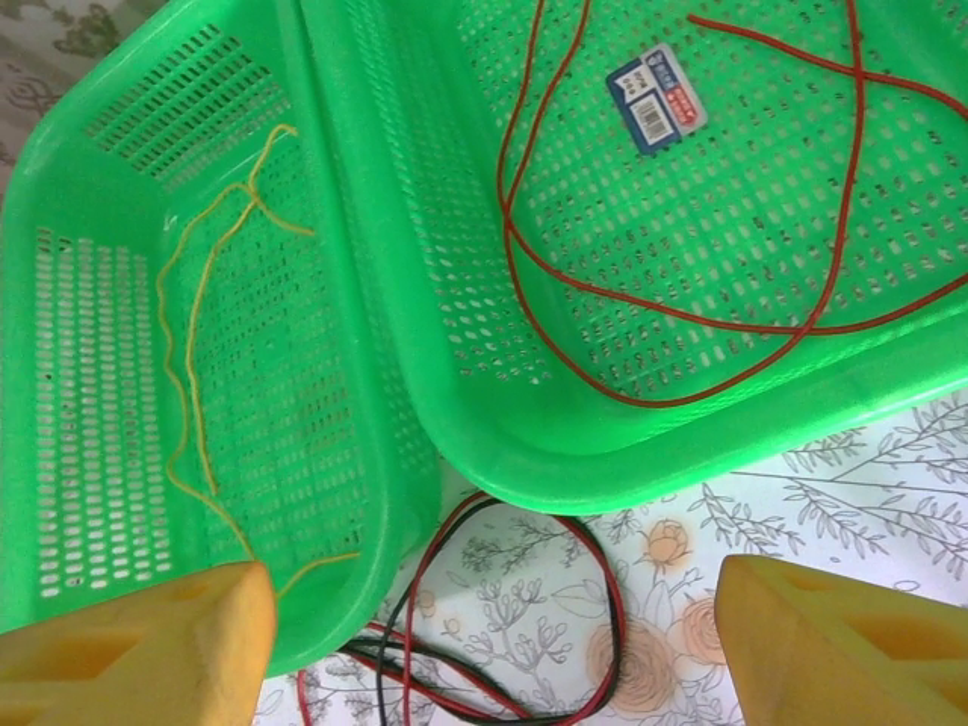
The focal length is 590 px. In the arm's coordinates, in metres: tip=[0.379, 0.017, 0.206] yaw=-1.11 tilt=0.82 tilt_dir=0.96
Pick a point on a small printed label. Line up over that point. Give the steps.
Small printed label: pixel (654, 94)
Where the gripper would land: (694, 541)
Offset right in the picture ~ 0.006 m (measured in the arm's xy plane; from this camera angle, the point appears left of the landing spot)
Offset up in the picture ~ 0.216 m
Picture right, in the arm's axes = (cos(yaw), sin(yaw)) = (cos(-1.11), sin(-1.11)) = (0.445, -0.896)
Picture up, in the arm's axes = (-sin(yaw), cos(yaw)) = (0.896, 0.445)
Move = offset right * picture right + offset up * picture up = 0.006 * (0.445, -0.896) + 0.216 * (0.896, 0.445) = (0.196, 0.091) m
Target = tip + move = (0.379, 0.017) + (0.196, 0.091) = (0.575, 0.108) m
Distance to move = sqrt(0.196**2 + 0.091**2) = 0.216 m
Lined up before the move (within 0.02 m)? 0.216 >= 0.02, so no
